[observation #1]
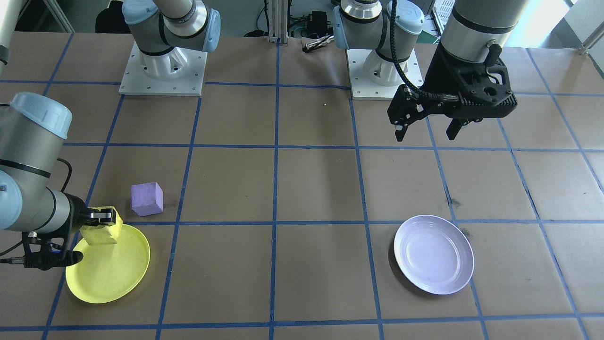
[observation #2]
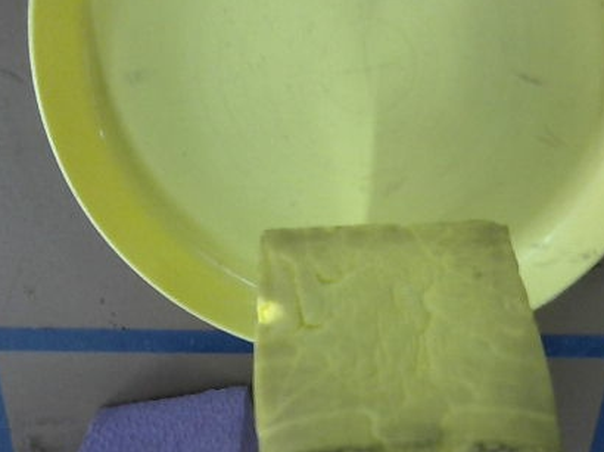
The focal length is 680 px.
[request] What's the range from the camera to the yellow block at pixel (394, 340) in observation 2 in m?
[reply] 0.138
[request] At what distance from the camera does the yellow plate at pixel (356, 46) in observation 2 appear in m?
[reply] 0.201
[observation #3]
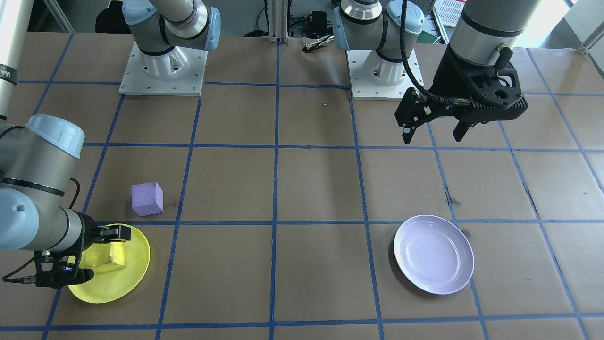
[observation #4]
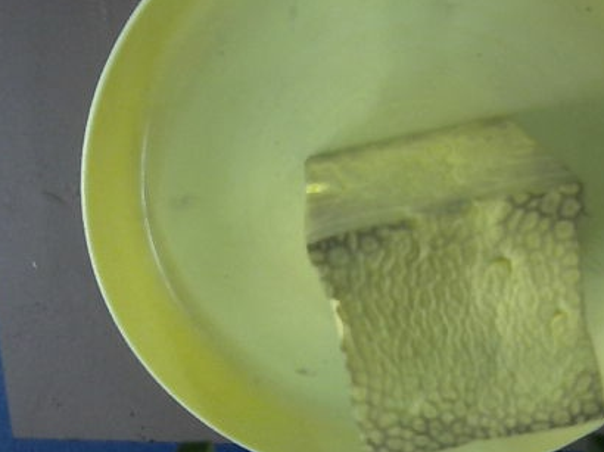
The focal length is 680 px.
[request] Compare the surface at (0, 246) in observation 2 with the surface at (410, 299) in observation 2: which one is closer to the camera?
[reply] surface at (410, 299) in observation 2
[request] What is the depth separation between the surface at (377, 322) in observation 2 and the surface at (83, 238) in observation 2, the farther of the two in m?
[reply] 0.091
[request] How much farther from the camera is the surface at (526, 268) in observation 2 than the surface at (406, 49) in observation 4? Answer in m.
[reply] 0.035
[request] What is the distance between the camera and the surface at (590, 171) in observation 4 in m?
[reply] 0.196
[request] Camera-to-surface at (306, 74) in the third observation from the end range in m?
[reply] 0.205
